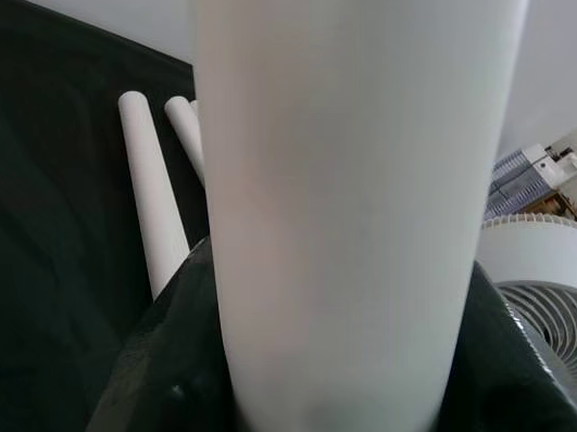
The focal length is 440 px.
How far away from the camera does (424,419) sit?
61 millimetres

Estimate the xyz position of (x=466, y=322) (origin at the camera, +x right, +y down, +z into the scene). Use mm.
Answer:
(25, 15, 62)

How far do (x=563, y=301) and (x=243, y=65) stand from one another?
0.554 metres

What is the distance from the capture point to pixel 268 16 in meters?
0.048

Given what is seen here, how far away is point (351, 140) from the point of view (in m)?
0.052

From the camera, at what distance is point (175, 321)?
0.061 meters

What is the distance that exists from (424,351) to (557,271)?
1.721 feet

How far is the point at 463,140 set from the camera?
2.11 inches

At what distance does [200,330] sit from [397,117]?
0.038m

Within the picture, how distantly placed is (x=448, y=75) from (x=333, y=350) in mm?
35

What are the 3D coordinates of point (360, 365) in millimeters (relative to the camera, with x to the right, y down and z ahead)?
(9, 18, 54)

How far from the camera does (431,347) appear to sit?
56 mm

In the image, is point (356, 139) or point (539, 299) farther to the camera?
point (539, 299)

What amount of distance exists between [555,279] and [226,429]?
52.7 centimetres

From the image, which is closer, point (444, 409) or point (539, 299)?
point (444, 409)

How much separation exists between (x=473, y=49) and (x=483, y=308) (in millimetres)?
36

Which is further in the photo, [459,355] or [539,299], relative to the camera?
[539,299]

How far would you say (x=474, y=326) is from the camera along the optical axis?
0.062 metres

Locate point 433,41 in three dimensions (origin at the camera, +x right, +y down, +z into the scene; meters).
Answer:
(0.015, -0.019, 0.047)

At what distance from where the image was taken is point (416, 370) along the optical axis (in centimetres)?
5.6

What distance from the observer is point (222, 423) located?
2.44 inches
